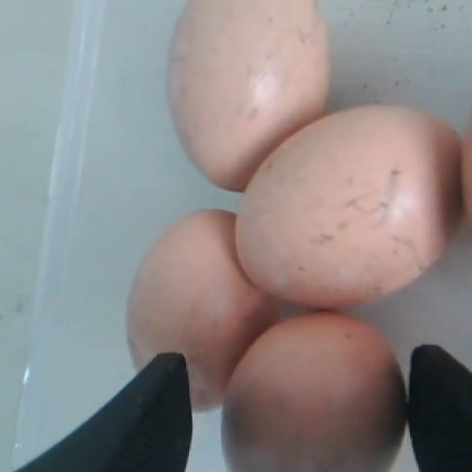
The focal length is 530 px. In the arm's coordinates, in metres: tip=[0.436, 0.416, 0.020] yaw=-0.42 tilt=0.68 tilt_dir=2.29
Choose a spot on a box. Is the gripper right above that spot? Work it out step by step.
Box: pixel (124, 178)
Where the gripper would land: (297, 391)
Gap right in the picture ≈ -0.117 m
Gap up in the picture ≈ 0.049 m
Picture right, in the arm's axes = (cos(yaw), sin(yaw)) = (cos(-0.42), sin(-0.42)) = (0.913, -0.408)
Picture up, in the arm's axes = (-sin(yaw), cos(yaw)) = (0.408, 0.913)
Move = gap right × picture right + gap up × picture up = -0.117 × (0.913, -0.408) + 0.049 × (0.408, 0.913) = (-0.087, 0.092) m
Target = tip + move = (0.436, 0.416) + (-0.087, 0.092) = (0.349, 0.508) m
Distance to move = √((-0.087)² + 0.092²) = 0.127 m
Lined up (within 0.02 m)? 0.127 ≥ 0.02, so no
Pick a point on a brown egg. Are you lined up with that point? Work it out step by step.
Brown egg: pixel (315, 418)
Where the gripper would land: (297, 391)
Gap right in the picture ≈ 0.012 m
Gap up in the picture ≈ 0.001 m
Picture right, in the arm's axes = (cos(yaw), sin(yaw)) = (cos(-0.42), sin(-0.42)) = (0.913, -0.408)
Picture up, in the arm's axes = (-sin(yaw), cos(yaw)) = (0.408, 0.913)
Move = gap right × picture right + gap up × picture up = 0.012 × (0.913, -0.408) + 0.001 × (0.408, 0.913) = (0.011, -0.004) m
Target = tip + move = (0.436, 0.416) + (0.011, -0.004) = (0.447, 0.412) m
Distance to move = √(0.011² + (-0.004)²) = 0.012 m
Lined up (within 0.02 m)? 0.012 < 0.02, so yes
